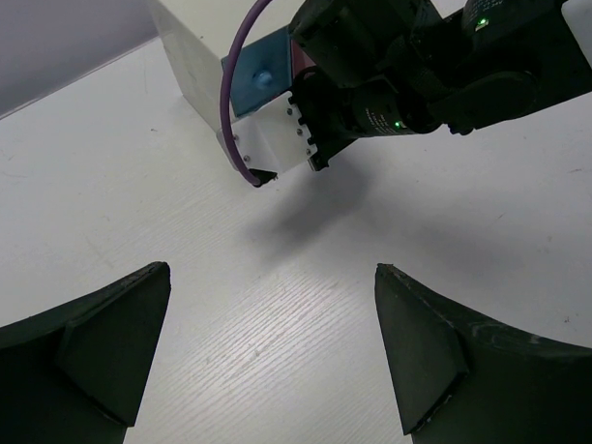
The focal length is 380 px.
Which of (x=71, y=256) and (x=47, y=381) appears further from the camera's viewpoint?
(x=71, y=256)

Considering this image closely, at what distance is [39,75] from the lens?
0.564 meters

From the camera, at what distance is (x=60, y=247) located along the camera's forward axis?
0.430m

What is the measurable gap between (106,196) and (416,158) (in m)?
0.384

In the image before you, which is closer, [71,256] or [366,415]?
[366,415]

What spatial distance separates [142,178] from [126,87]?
174 millimetres

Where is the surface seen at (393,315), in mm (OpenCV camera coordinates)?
(32, 31, 125)

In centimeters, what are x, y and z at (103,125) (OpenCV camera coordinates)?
(-26.8, -13.5, 51.9)

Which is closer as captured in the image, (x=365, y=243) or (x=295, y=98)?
(x=295, y=98)

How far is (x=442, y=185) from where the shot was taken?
44.8 cm

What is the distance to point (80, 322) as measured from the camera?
0.085m

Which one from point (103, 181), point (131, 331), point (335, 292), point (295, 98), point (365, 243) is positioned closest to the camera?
point (131, 331)

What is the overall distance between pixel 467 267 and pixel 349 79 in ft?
0.811

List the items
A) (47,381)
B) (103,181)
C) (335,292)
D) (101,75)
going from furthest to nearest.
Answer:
(101,75) > (103,181) > (335,292) > (47,381)

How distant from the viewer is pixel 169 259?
0.418m

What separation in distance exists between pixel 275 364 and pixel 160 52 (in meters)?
0.499

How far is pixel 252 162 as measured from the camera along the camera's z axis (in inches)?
12.75

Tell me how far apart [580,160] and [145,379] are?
526 millimetres

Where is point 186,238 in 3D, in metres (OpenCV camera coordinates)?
(-0.125, 0.019, 0.429)

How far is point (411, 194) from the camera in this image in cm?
44.3

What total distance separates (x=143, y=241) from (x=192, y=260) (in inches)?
2.60

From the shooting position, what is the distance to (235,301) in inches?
15.41

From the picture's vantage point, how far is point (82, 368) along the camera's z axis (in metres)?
0.085
